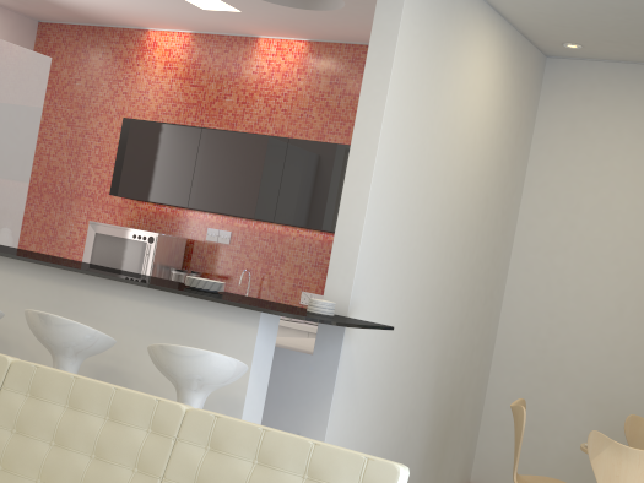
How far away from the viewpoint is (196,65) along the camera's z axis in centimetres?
919

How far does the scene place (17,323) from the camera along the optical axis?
5766 mm

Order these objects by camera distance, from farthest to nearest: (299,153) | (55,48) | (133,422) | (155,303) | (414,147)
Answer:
(55,48) → (299,153) → (414,147) → (155,303) → (133,422)

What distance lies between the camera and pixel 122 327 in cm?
545

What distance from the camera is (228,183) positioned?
8.52 meters

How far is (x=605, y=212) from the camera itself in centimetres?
752

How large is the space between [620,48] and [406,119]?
6.98ft

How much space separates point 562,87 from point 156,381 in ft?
12.8

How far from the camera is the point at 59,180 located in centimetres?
976

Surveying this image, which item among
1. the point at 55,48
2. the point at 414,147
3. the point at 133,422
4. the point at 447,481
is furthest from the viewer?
the point at 55,48

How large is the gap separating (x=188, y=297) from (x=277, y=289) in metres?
3.36

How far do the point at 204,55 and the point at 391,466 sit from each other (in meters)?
6.47

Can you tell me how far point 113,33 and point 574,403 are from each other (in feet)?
16.8

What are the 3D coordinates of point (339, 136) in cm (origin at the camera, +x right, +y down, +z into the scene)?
(13, -82, 851)

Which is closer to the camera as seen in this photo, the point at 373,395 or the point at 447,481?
the point at 373,395

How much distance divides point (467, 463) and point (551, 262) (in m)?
1.53

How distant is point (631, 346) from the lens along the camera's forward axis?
7356 mm

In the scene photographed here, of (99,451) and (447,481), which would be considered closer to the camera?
(99,451)

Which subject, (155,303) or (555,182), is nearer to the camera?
(155,303)

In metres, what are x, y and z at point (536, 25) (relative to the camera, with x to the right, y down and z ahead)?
(1.37, -1.38, 6.99)

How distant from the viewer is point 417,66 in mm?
5872

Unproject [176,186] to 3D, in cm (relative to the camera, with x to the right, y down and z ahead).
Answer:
(-118, -44, 875)

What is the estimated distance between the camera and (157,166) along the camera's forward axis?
8846 mm
